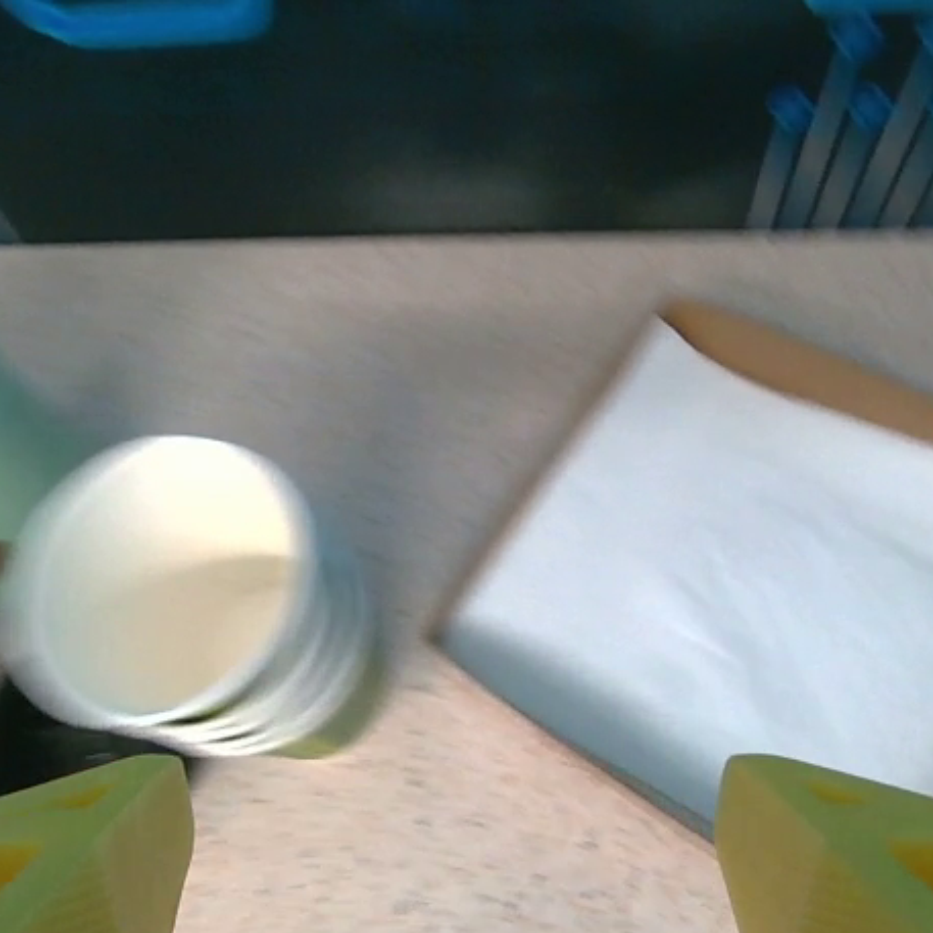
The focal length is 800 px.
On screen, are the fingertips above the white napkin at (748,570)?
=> No
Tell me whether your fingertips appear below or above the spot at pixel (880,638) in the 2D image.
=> Below
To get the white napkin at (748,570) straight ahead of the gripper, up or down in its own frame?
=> down
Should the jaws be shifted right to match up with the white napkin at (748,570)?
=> Yes
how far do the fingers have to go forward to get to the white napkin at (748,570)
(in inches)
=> 9.7
